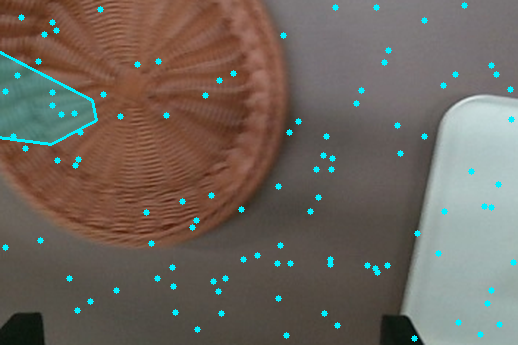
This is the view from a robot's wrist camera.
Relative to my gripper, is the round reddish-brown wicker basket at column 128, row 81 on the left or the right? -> left
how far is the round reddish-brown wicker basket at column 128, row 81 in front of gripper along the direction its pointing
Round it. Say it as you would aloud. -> thirty-nine centimetres
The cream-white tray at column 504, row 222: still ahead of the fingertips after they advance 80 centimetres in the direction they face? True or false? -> false
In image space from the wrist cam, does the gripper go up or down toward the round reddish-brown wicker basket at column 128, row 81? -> up
